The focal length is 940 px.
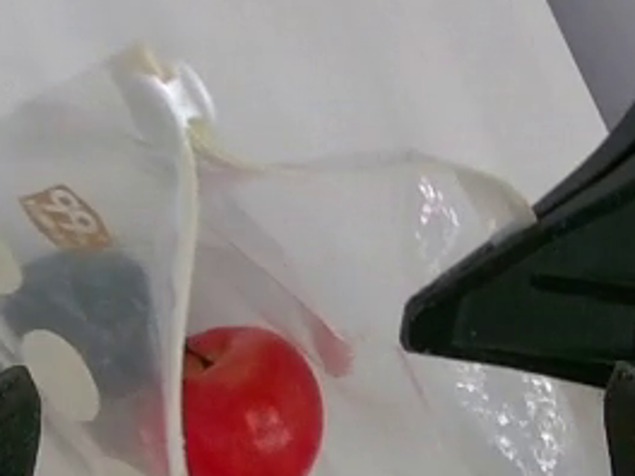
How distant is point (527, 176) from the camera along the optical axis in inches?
27.28

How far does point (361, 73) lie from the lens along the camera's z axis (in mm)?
612

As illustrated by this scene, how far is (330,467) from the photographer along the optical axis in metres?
0.456

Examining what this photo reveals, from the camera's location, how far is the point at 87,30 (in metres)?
0.477

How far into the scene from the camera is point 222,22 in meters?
0.544

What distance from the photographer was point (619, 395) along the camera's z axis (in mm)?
142

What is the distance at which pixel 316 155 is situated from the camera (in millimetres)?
553

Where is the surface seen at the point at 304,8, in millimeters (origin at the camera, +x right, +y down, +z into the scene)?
(-9, -147, 601)

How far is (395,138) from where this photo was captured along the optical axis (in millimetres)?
608

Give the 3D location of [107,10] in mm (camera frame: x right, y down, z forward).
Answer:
(-110, -119, 491)

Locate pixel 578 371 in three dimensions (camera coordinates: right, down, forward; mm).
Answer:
(65, 33, 231)

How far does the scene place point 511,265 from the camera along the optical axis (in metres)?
0.224
